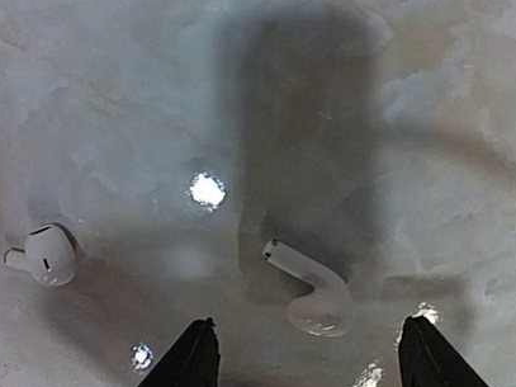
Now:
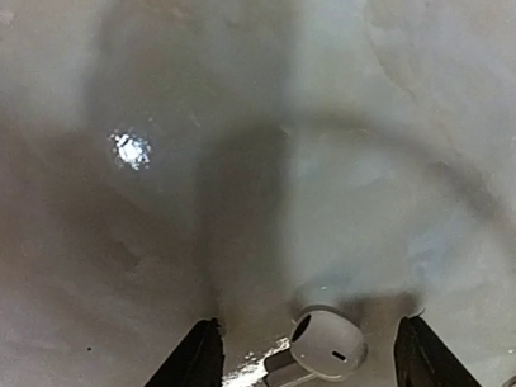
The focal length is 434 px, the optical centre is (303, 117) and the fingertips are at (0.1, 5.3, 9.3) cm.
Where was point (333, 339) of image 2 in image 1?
[51, 251]
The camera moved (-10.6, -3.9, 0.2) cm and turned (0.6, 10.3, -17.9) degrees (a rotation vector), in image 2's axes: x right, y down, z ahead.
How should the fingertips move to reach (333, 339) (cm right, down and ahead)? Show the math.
Match in image 1: (51, 251)
Lens distortion: too large to triangulate
Depth by eye ≈ 9.1 cm
Right of the camera ≈ 0.7 cm
Down from the camera ≈ 5.1 cm
From the fingertips = (right, down, depth) - fingertips = (0.7, 5.1, 9.1) - (0.1, 5.3, 9.3) = (0.6, -0.2, -0.2) cm
Between the fingers? yes
